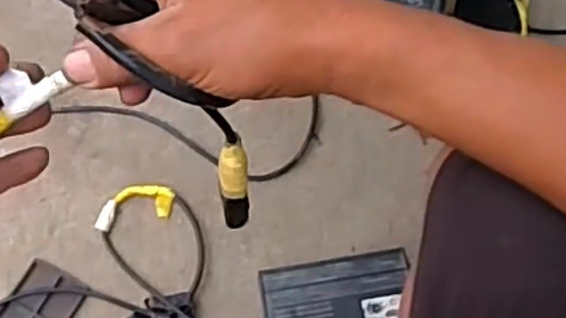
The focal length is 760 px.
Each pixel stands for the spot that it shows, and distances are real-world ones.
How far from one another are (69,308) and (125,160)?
15.9 cm

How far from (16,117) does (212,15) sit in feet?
0.34

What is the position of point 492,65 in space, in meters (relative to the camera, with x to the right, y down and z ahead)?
(0.083, -0.037, 0.301)

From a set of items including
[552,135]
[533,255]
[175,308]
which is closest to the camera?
[552,135]

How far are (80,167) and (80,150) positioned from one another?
0.76 inches

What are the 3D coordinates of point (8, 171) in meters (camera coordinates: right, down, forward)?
(-0.129, 0.006, 0.356)

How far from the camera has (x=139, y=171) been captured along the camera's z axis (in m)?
0.80

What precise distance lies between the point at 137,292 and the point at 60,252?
0.09 meters

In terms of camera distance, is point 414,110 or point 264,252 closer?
point 414,110

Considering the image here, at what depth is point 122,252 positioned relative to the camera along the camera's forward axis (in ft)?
2.50

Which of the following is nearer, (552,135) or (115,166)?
(552,135)

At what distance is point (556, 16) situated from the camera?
838mm

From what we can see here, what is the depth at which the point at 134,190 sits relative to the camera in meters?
0.79

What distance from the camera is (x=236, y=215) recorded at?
1.508 ft

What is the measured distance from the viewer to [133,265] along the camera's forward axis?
2.487 feet

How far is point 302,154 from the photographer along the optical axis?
805 mm

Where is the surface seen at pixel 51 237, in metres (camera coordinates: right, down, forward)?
(-0.233, 0.079, 0.764)

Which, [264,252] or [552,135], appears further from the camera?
[264,252]

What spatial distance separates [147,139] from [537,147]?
567 mm

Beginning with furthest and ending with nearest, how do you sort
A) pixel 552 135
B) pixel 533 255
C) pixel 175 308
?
pixel 175 308 → pixel 533 255 → pixel 552 135

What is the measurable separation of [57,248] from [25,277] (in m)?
0.04

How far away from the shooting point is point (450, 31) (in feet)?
1.01

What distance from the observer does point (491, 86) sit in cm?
30.1
